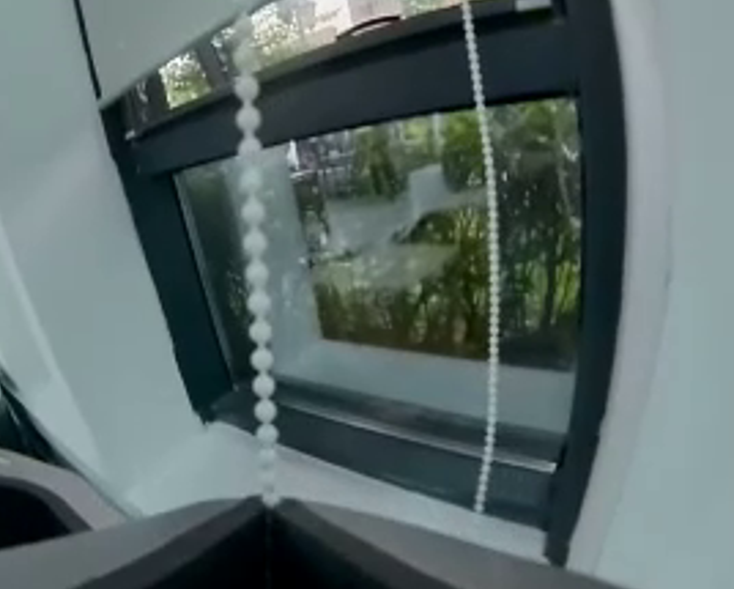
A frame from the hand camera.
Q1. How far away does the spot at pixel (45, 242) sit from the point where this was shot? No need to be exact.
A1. It's 55 centimeters away.

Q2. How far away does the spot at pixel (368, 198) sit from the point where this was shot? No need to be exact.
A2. It's 74 centimeters away.

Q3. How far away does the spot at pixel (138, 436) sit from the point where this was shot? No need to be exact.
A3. It's 73 centimeters away.

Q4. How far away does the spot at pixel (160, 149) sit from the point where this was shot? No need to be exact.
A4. It's 65 centimeters away.

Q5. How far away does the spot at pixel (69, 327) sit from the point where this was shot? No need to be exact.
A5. It's 60 centimeters away.

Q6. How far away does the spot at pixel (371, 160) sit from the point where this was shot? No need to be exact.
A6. It's 70 centimeters away.

